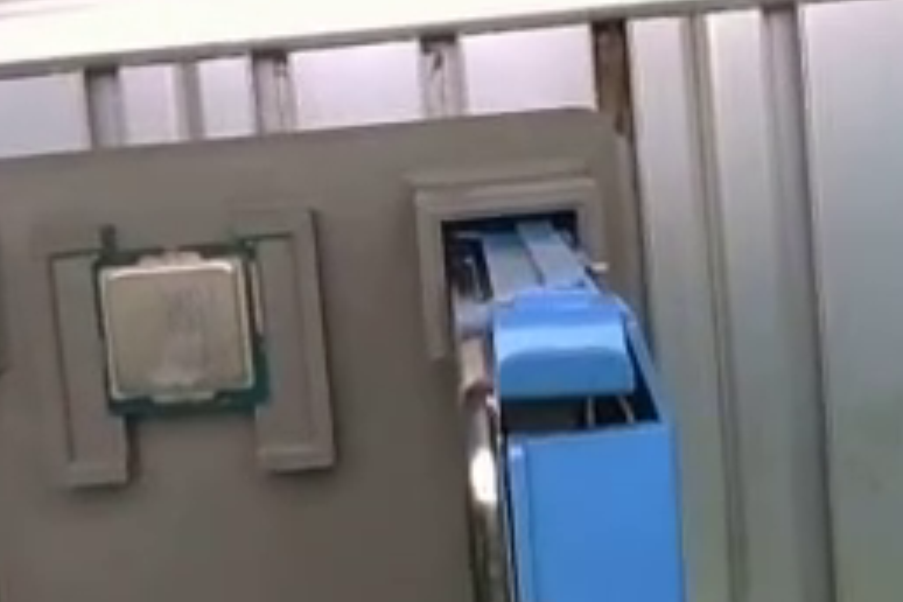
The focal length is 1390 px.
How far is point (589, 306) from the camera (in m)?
0.174
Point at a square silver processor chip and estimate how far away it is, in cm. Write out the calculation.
Location: (176, 306)
Opposite edges: (101, 334), (255, 322)
Span in pixels = √((255 - 101)² + (334 - 322)²) = 154 px
Physical span ≈ 3.5 cm
Depth = focal length · physical span / span in pixels = 1390 · 3.5 / 154 = 31.6 cm
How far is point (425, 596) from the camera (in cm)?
32.5
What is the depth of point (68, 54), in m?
0.324
